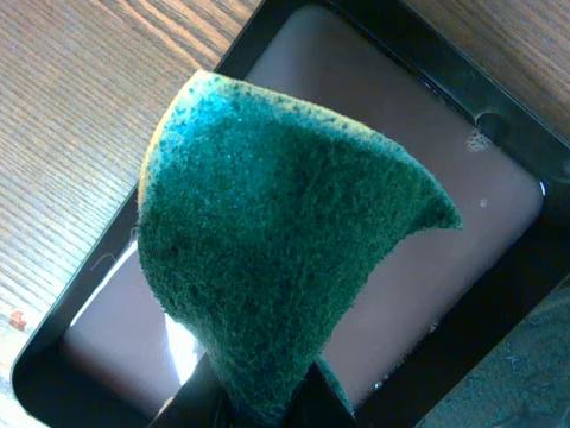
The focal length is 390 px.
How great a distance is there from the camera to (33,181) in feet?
0.687

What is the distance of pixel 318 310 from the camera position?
2.59 inches

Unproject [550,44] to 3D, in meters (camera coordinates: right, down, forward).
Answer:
(0.138, -0.088, 0.210)

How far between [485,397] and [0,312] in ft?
0.997

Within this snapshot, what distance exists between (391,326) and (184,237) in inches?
7.81

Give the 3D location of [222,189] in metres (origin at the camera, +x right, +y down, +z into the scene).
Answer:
(-0.010, -0.004, 0.063)

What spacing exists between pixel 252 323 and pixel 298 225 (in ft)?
0.059

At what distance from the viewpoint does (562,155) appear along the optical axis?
187 mm

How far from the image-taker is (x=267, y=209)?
0.205 feet

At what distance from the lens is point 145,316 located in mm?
227

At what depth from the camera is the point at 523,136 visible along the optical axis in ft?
0.637

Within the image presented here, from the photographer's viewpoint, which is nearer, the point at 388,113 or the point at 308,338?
the point at 308,338

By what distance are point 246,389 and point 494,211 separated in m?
0.202

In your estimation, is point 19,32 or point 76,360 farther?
point 76,360

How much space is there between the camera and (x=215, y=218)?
0.206 feet

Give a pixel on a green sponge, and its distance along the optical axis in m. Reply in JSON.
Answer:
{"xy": [266, 226], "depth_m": 0.063}

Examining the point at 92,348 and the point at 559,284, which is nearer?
the point at 559,284

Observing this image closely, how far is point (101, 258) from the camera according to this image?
192 mm
